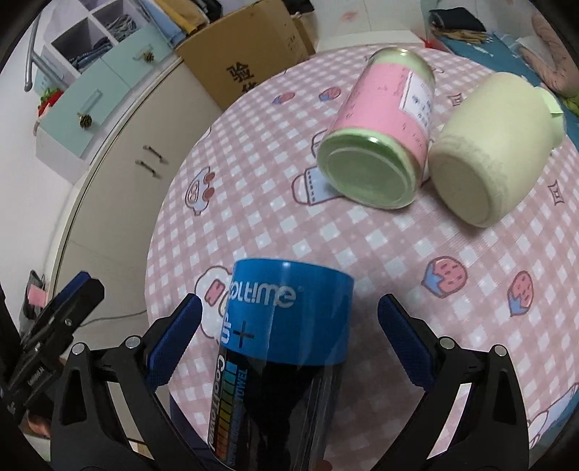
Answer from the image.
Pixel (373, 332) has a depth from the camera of 11.9cm.
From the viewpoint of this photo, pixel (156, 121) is 67.2cm away.
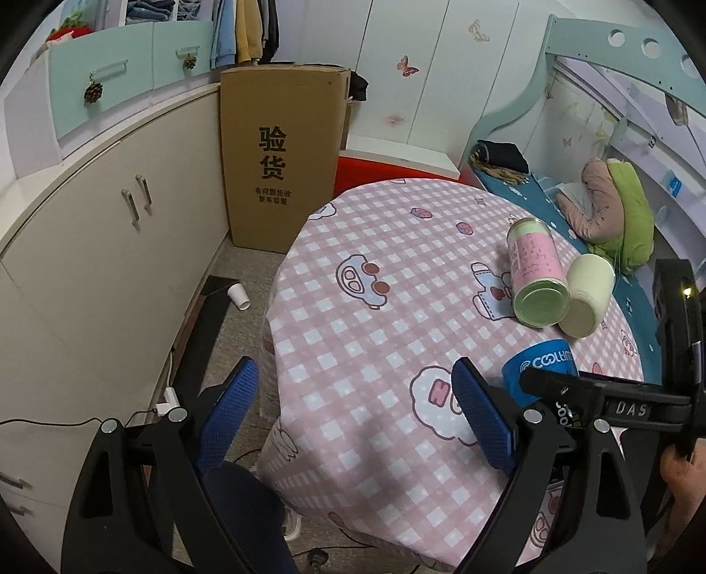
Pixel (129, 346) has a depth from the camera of 54.3cm.
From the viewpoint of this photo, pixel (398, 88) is 123.2cm away.
